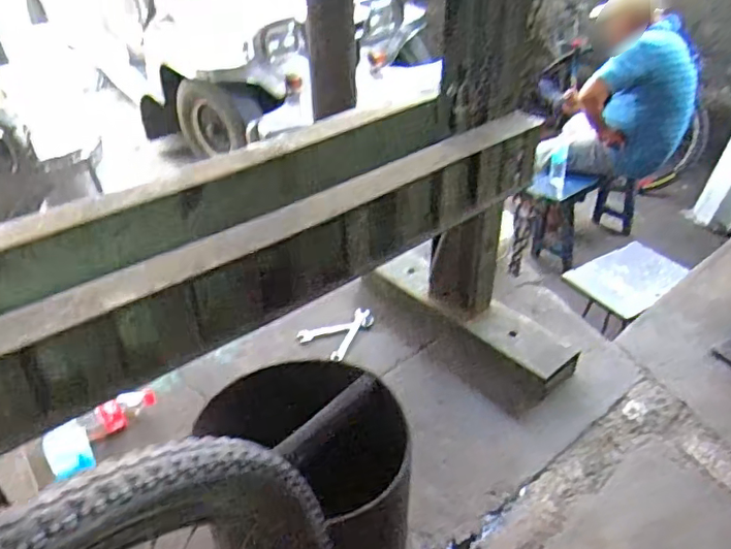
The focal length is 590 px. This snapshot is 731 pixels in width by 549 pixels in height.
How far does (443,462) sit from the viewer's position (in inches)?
42.90

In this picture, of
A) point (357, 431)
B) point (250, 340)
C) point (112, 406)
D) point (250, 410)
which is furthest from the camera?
point (250, 340)

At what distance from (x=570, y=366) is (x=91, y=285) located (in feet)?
3.21

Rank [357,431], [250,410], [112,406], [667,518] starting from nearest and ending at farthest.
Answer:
[357,431]
[250,410]
[667,518]
[112,406]

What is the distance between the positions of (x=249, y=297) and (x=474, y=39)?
0.61 meters

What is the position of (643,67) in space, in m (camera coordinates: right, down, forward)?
(1.177, -0.875, 2.511)

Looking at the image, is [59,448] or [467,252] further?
[467,252]

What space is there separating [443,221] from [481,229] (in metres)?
0.22

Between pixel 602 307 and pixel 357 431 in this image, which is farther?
pixel 602 307

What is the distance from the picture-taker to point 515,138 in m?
1.00

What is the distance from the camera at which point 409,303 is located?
1445 millimetres

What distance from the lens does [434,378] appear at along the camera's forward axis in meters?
1.23

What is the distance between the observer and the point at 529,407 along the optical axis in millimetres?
1216

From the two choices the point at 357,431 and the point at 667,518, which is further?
the point at 667,518

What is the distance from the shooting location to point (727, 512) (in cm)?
102.3

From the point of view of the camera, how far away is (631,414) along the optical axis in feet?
3.90

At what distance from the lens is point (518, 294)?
5.057 ft

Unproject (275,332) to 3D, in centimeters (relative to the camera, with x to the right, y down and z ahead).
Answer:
(-21.0, 13.6, 138.0)

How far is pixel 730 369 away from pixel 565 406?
15.91 inches

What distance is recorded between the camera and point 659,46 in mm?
2486

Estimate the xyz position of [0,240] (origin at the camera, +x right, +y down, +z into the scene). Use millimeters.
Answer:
(-476, -44, 774)

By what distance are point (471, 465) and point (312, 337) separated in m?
0.47

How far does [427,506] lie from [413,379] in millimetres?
281
